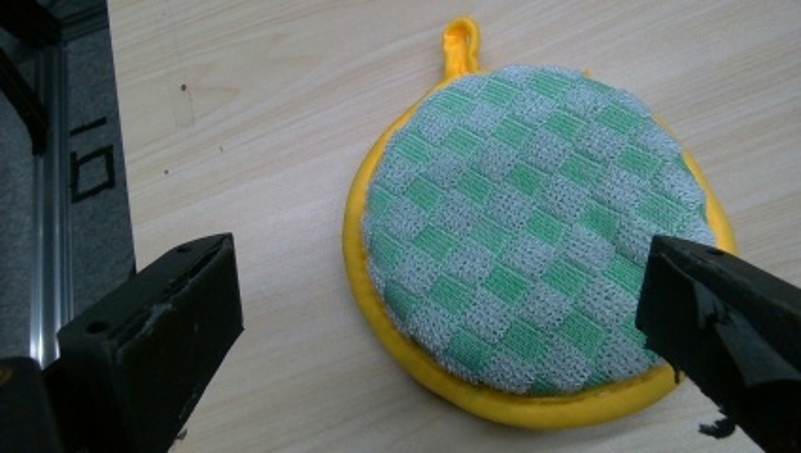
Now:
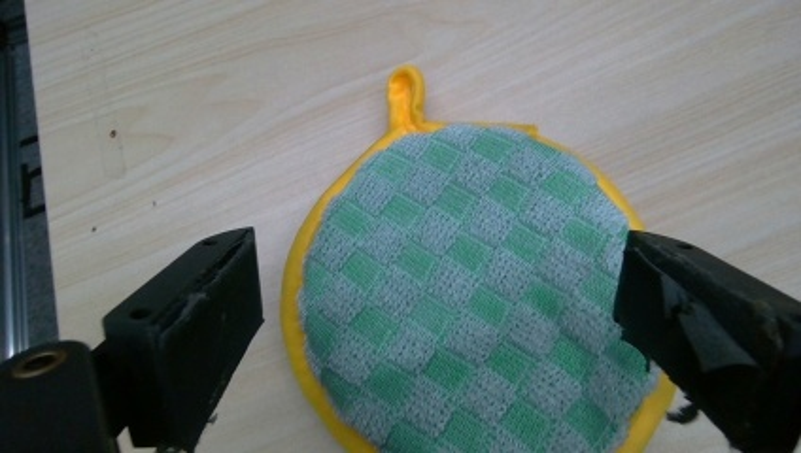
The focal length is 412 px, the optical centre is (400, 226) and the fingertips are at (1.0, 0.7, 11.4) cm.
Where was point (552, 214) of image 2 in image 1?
[608, 142]
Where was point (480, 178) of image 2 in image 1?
[537, 112]
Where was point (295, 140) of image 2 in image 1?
[354, 91]
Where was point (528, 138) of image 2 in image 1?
[583, 77]
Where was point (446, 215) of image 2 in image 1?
[503, 145]
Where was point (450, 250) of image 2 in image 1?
[508, 176]
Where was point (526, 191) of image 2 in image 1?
[581, 123]
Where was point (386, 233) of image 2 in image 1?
[446, 161]
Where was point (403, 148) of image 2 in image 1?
[462, 86]
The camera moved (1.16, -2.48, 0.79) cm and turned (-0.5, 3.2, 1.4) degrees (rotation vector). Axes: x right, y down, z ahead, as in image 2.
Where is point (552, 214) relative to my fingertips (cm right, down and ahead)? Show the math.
In image 1: (608, 142)
Lens distortion: small
Without the rotation = (608, 142) rotated by (0.5, -3.2, -1.4) degrees = (578, 136)
Disparity in y = 136 − 214 = -78 px
Pixels from centre = 136 − 226 = -90 px
Depth = (focal length × move down − pixels from centre × move ahead) / disparity = (412 × (-2.48) − (-90) × 0.79) / (-78) = (-1021.76 − (-71.1)) / (-78) = -950.66 / (-78) = 12.2 cm
Right of the camera = (x − centre x) × depth / focal length = (552 − 400) × 12.2 / 412 = 4.5 cm
Down from the camera = (y − centre y) × depth / focal length = (214 − 226) × 12.2 / 412 = -0.4 cm
Offset = (right, down, depth) − fingertips = (4.5, -0.4, 12.2) − (1.0, 0.7, 11.4) = (3.5, -1.1, 0.8) cm
Is that point where the fingertips would close? maybe
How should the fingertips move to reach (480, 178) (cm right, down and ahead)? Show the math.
In image 1: (537, 112)
Lens distortion: small
Without the rotation = (537, 112) rotated by (0.5, -3.2, -1.4) degrees = (509, 107)
Disparity in y = 107 − 178 = -71 px
Pixels from centre = 107 − 226 = -119 px
Depth = (focal length × move down − pixels from centre × move ahead) / disparity = (412 × (-2.48) − (-119) × 0.79) / (-71) = (-1021.76 − (-94.01)) / (-71) = -927.75 / (-71) = 13.1 cm
Right of the camera = (x − centre x) × depth / focal length = (480 − 400) × 13.1 / 412 = 2.5 cm
Down from the camera = (y − centre y) × depth / focal length = (178 − 226) × 13.1 / 412 = -1.5 cm
Offset = (right, down, depth) − fingertips = (2.5, -1.5, 13.1) − (1.0, 0.7, 11.4) = (1.5, -2.2, 1.7) cm
Is that point where the fingertips would close? no
